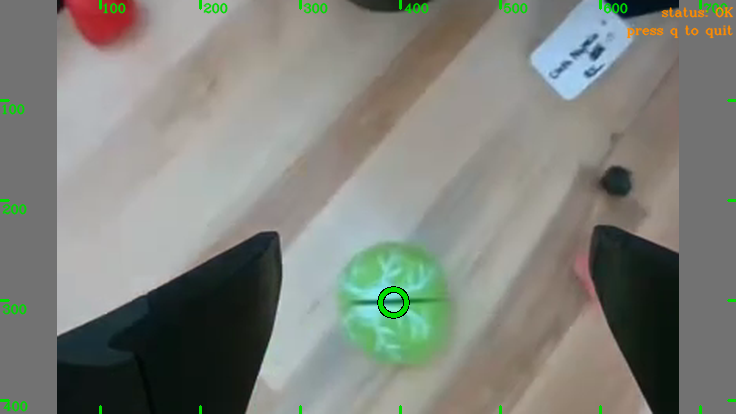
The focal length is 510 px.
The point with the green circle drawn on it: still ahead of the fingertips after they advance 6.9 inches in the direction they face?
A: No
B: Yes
A: No

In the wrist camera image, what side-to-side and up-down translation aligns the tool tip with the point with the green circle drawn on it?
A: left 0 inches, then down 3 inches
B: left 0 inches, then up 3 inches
A: left 0 inches, then down 3 inches

